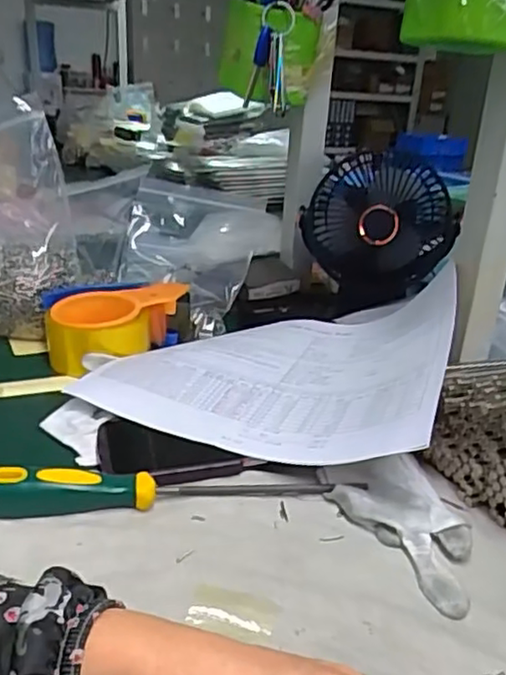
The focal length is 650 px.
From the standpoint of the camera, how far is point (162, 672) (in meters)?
0.236

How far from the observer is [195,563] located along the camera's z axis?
0.372 m

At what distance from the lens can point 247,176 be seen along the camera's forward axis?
1431 mm

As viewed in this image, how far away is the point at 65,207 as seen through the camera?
2.327ft

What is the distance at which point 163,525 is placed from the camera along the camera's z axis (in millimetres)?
402

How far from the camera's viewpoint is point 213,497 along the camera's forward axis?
43.0 centimetres

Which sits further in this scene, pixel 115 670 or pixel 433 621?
pixel 433 621

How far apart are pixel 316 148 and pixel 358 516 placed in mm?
464

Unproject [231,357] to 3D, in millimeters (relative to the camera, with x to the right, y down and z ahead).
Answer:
(-19, 19, 573)

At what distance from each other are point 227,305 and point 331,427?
0.277 m

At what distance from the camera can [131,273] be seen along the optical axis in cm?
75.7

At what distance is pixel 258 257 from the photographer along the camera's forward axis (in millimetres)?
800

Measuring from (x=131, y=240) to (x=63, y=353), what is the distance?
220 mm

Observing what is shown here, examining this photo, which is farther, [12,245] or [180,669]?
[12,245]

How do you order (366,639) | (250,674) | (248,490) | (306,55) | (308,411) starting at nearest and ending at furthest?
(250,674)
(366,639)
(248,490)
(308,411)
(306,55)

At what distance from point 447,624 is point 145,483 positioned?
0.662 feet

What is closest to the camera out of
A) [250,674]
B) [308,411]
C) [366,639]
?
[250,674]

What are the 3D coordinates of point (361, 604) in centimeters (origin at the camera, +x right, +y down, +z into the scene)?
(6.1, 15.0, 35.3)

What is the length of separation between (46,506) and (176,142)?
5.176 ft

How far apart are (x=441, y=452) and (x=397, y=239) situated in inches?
12.66

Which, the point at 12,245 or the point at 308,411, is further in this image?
the point at 12,245

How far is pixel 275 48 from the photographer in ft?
2.115

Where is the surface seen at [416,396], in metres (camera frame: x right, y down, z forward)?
(0.110, 0.041, 0.435)
